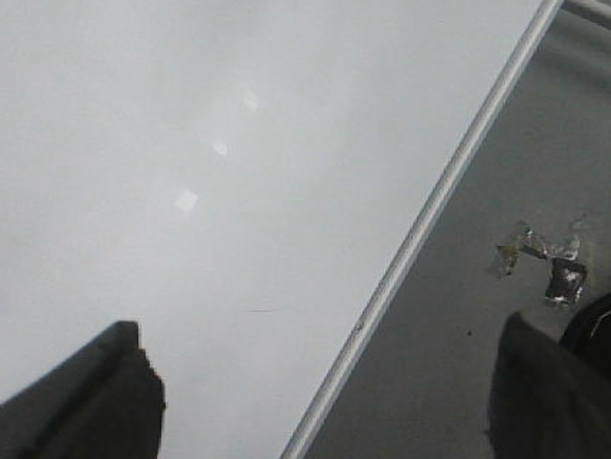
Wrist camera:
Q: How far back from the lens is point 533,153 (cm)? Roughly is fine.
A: Estimated at 114 centimetres.
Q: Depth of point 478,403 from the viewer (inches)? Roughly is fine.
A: Maybe 42 inches.
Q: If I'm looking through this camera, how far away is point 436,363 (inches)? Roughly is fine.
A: 43 inches.
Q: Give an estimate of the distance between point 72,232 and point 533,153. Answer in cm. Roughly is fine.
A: The distance is about 98 centimetres.
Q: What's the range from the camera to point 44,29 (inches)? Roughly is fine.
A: About 10 inches from the camera.
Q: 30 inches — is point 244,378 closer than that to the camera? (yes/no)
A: yes
